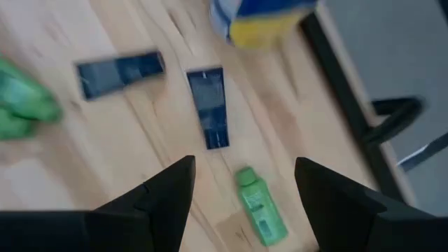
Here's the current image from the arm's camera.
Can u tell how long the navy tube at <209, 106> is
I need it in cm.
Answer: I'd say 10.1cm.
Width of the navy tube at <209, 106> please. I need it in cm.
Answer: 3.5cm
